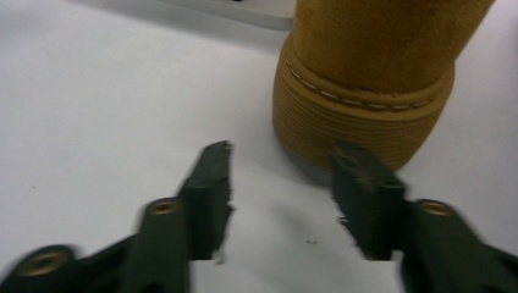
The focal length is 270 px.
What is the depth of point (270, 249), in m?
0.123
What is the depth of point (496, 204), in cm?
13.0
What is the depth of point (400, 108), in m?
0.107
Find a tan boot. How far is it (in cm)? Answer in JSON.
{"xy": [372, 50], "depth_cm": 9.7}
